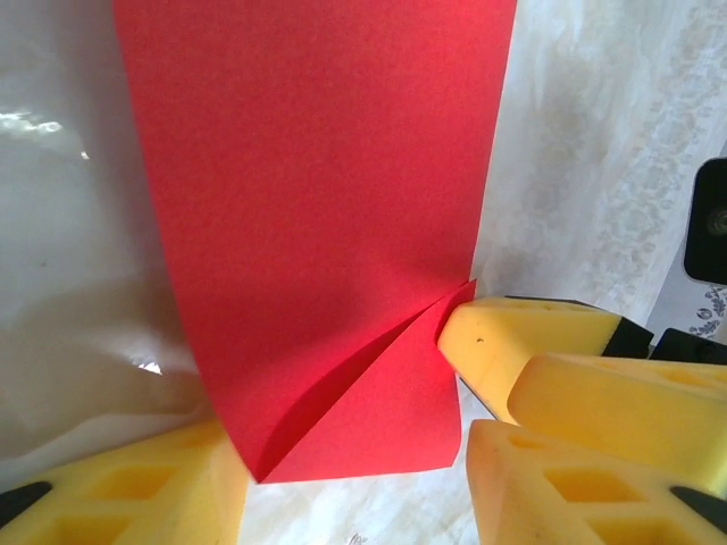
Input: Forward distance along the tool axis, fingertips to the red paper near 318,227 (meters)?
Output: 0.016 meters
